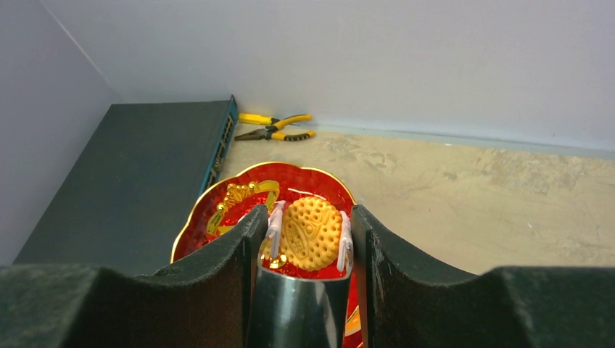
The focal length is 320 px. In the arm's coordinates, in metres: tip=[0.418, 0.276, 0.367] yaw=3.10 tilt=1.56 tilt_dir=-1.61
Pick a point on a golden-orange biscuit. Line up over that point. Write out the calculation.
Golden-orange biscuit: at (312, 233)
Where the gripper would land: (354, 346)
Gap right in the image ≈ 0.005 m, ignoring height (the point only appears left of the landing spot because of the viewpoint)
Gap up in the image ≈ -0.022 m, ignoring height (the point only appears above the landing spot because of the viewpoint)
Image right, in the arm's axes = (cos(yaw), sin(yaw)) = (cos(3.10), sin(3.10)) = (-0.999, 0.042)
Image up, in the arm's axes = (-sin(yaw), cos(yaw)) = (-0.042, -0.999)
Move = gap right × image right + gap up × image up = 0.005 × (-0.999, 0.042) + (-0.022) × (-0.042, -0.999) = (-0.004, 0.022) m
Target = tip + move = (0.418, 0.276) + (-0.004, 0.022) = (0.414, 0.298) m
Length of the move = √((-0.004)² + 0.022²) = 0.022 m
Lined up before the move (within 0.02 m)? 0.022 ≥ 0.02, so no
